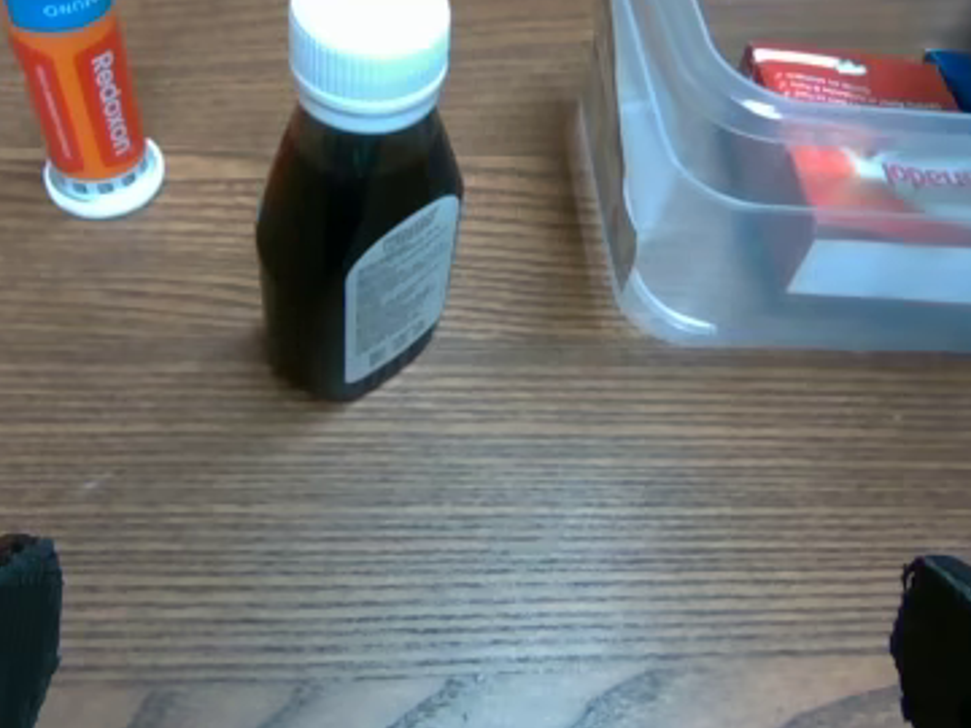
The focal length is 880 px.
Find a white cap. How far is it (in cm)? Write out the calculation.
Location: (368, 1)
Endpoints: (292, 41), (449, 41)
Size in the image = 449 - 292 = 157 px
Physical size ≈ 2.8 cm
Depth = focal length * physical size / size in the image = 880 * 2.8 / 157 = 15.7 cm
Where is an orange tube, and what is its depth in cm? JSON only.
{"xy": [68, 55], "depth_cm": 21.6}
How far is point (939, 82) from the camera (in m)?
0.299
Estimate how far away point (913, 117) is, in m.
0.179
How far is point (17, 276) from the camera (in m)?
0.242
